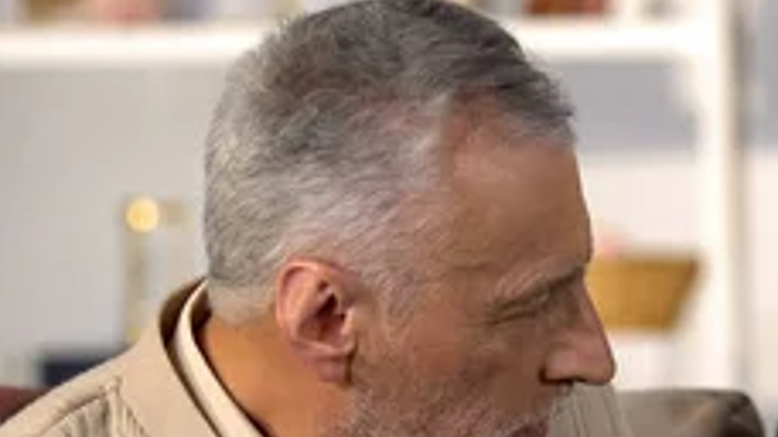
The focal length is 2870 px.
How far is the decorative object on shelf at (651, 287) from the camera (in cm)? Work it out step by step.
Edge pixels: (587, 280), (699, 280)
Physical size ≈ 14.6 cm
Apparent size = 699 − 587 = 112 px
Depth = focal length × physical size ÷ apparent size = 2870 × 14.6 ÷ 112 = 374.1 cm
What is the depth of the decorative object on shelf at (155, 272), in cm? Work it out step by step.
Edge pixels: (135, 194), (134, 341)
Physical size ≈ 20.7 cm
Apparent size = √((135 − 134)² + (341 − 194)²) = 147 px
Depth = focal length × physical size ÷ apparent size = 2870 × 20.7 ÷ 147 = 404.1 cm
